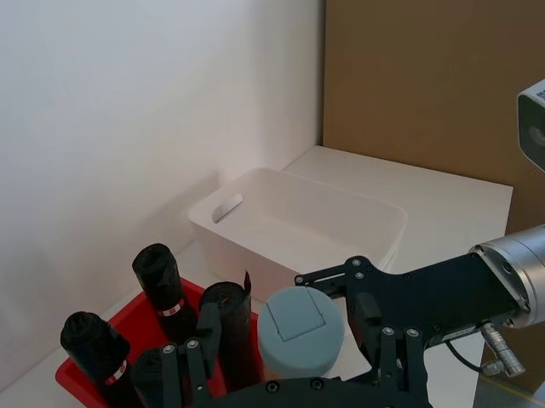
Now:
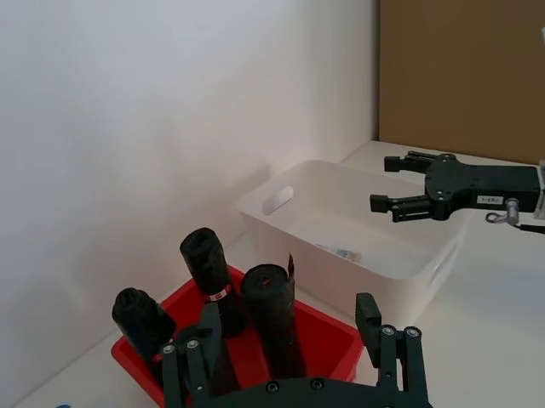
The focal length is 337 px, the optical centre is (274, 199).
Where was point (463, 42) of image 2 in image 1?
[399, 59]
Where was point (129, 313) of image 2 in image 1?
[80, 339]
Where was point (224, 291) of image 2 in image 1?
[178, 305]
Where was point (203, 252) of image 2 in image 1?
[158, 269]
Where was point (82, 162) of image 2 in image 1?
[17, 175]
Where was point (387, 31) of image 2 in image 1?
[331, 42]
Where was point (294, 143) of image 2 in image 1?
[242, 149]
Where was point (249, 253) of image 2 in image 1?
[199, 261]
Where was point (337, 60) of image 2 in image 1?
[285, 69]
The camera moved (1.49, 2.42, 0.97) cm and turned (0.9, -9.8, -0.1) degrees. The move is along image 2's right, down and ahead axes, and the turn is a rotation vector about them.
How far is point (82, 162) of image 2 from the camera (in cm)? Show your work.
Same point in image 1: (17, 175)
Lens distortion: small
Without the rotation = (17, 175) rotated by (-0.9, 9.8, 0.1) degrees = (99, 182)
Parallax in y = 182 - 162 = 20 px
Pixels from centre = 182 - 199 = -17 px
Depth = (focal length * move down - pixels from centre * move ahead) / parallax = (337 * 2.42 - (-17) * 0.97) / 20 = (815.54 - (-16.49)) / 20 = 832.03 / 20 = 41.6 cm
